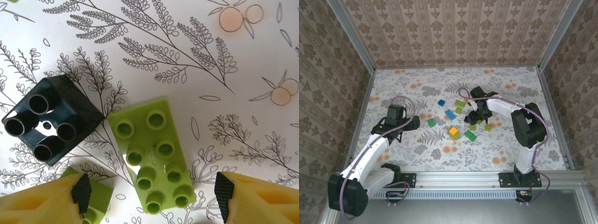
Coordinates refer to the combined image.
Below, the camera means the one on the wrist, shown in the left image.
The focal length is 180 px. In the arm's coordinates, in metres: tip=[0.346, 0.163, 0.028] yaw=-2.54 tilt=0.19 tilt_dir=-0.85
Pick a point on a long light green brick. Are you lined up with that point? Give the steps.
Long light green brick: at (155, 161)
Where the gripper would land: (153, 178)
Gap right in the image ~ 0.001 m
Gap up in the image ~ 0.009 m
Image right, in the arm's axes = (cos(yaw), sin(yaw)) = (cos(-2.54), sin(-2.54)) = (-0.824, -0.566)
Image up, in the arm's axes = (-sin(yaw), cos(yaw)) = (0.566, -0.824)
Move = gap right * image right + gap up * image up = 0.001 * (-0.824, -0.566) + 0.009 * (0.566, -0.824) = (0.004, -0.008) m
Goal = tip + move = (0.346, 0.163) + (0.004, -0.008) = (0.350, 0.155) m
Length of the move = sqrt(0.004**2 + (-0.008)**2) = 0.009 m
Lined up (within 0.02 m)? 0.009 < 0.02, so yes
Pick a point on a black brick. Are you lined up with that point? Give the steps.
Black brick: at (51, 119)
Where the gripper would land: (153, 178)
Gap right in the image ~ -0.045 m
Gap up in the image ~ 0.035 m
Image right, in the arm's axes = (cos(yaw), sin(yaw)) = (cos(-2.54), sin(-2.54)) = (-0.824, -0.566)
Image up, in the arm's axes = (-sin(yaw), cos(yaw)) = (0.566, -0.824)
Move = gap right * image right + gap up * image up = -0.045 * (-0.824, -0.566) + 0.035 * (0.566, -0.824) = (0.057, -0.003) m
Goal = tip + move = (0.346, 0.163) + (0.057, -0.003) = (0.403, 0.160) m
Length of the move = sqrt(0.057**2 + (-0.003)**2) = 0.057 m
Lined up (within 0.02 m)? 0.057 >= 0.02, so no
